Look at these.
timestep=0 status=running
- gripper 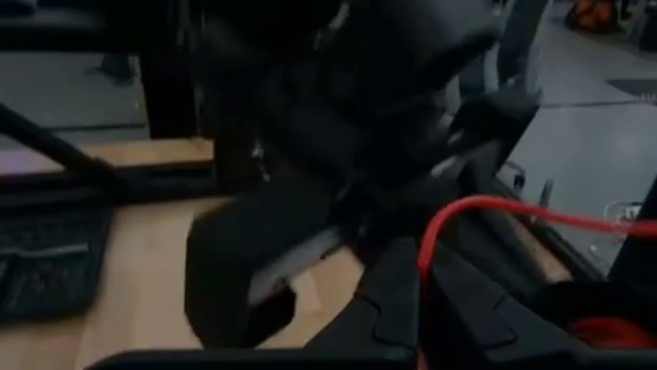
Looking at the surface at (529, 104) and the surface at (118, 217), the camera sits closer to the surface at (529, 104).
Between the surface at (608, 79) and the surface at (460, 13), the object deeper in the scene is the surface at (608, 79).
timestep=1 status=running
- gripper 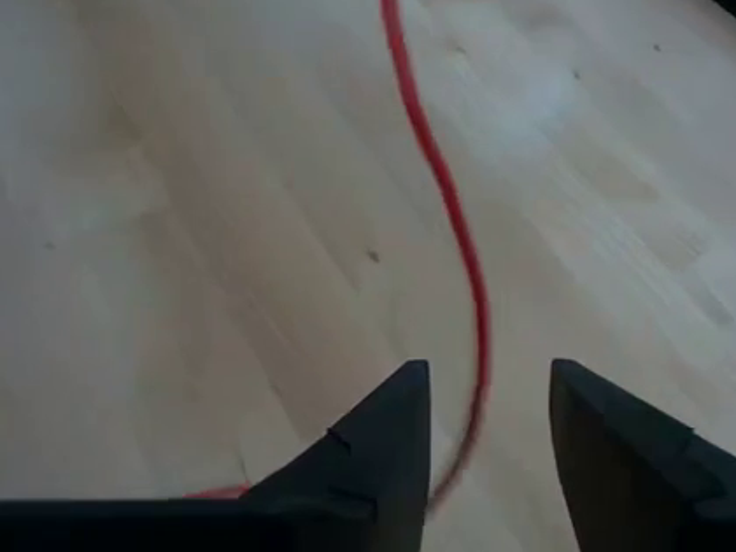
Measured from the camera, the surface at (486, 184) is 0.3 m away.
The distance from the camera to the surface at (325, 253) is 0.2 m.
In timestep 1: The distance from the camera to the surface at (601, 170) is 0.3 m.
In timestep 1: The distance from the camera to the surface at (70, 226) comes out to 0.2 m.
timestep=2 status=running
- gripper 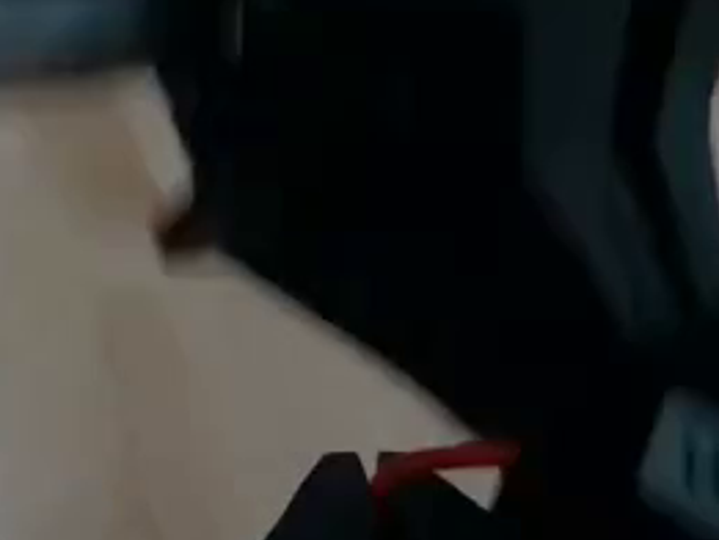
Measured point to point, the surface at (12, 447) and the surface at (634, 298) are 0.2 m apart.
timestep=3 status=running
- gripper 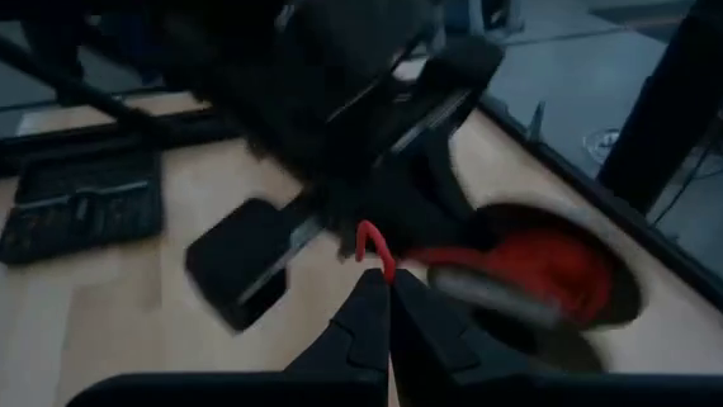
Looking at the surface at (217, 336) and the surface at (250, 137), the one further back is the surface at (217, 336).
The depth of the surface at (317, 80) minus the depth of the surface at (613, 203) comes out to -0.3 m.
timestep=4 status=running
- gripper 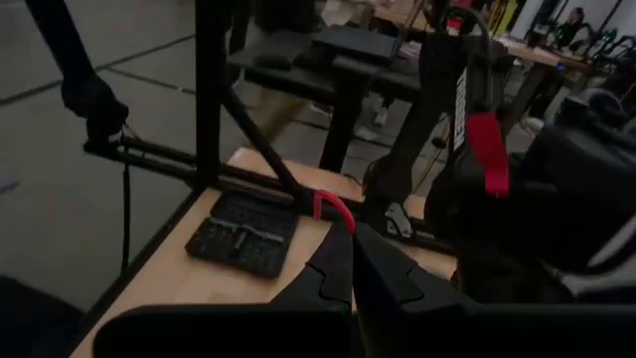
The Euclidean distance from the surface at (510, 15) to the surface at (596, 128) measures 3.0 m.
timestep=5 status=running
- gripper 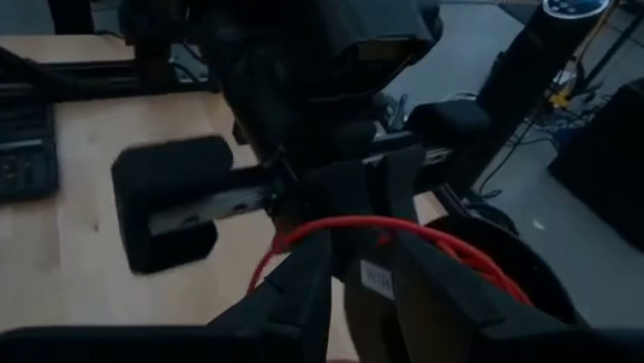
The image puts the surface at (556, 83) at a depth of 2.4 m.
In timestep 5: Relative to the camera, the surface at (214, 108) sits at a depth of 0.7 m.
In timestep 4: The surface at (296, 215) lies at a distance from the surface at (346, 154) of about 0.4 m.
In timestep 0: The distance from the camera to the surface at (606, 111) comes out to 3.3 m.
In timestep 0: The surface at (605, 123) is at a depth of 3.1 m.
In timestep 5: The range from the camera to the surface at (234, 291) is 0.5 m.
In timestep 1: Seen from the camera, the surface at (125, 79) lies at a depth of 0.3 m.
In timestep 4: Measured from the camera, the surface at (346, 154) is 1.1 m away.
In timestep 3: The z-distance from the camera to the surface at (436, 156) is 0.2 m.
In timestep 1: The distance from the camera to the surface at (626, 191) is 0.3 m.
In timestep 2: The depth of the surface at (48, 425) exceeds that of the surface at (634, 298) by 0.2 m.
